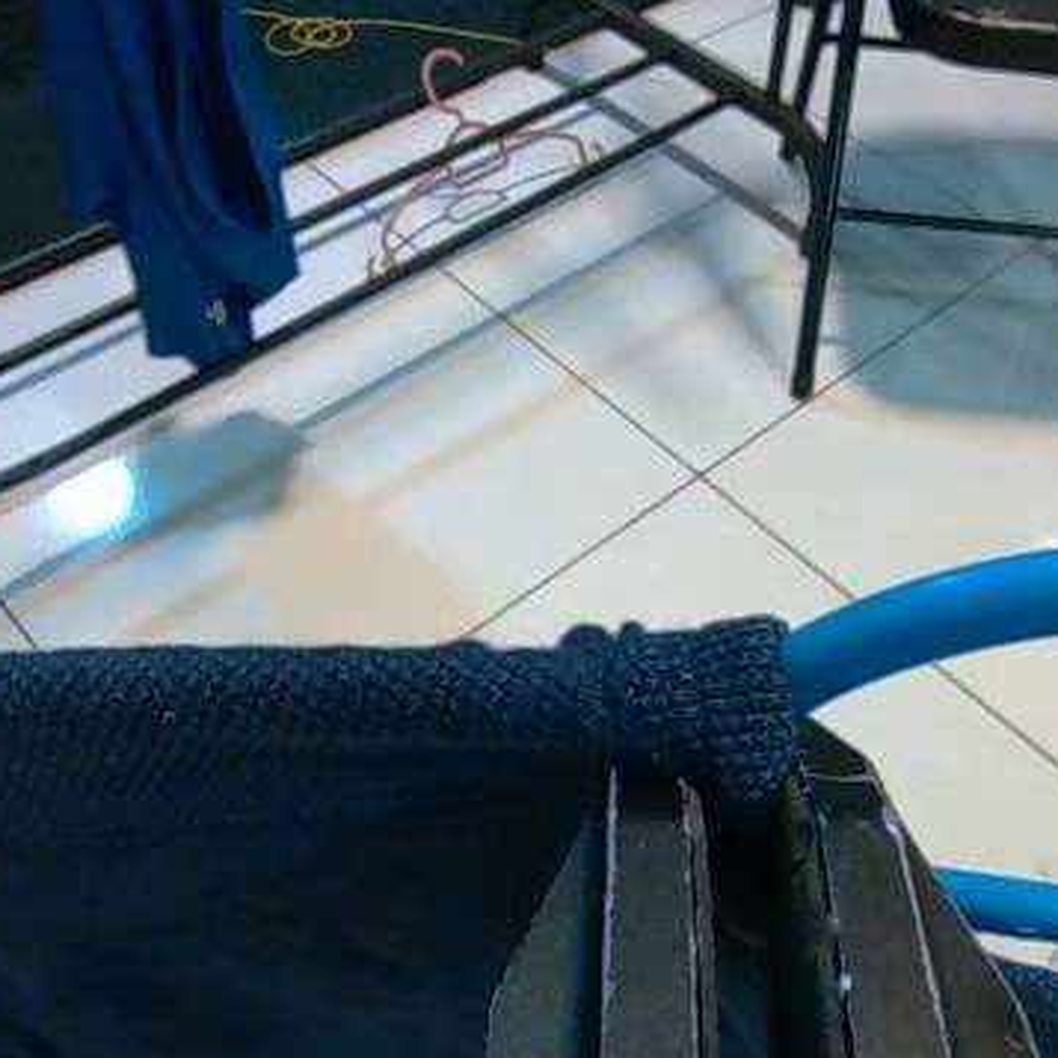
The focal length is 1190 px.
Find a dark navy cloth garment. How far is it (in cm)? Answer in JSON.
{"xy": [167, 128], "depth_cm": 77.4}
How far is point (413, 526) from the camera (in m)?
1.01
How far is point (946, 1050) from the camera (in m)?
0.07
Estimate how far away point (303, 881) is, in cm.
12.0
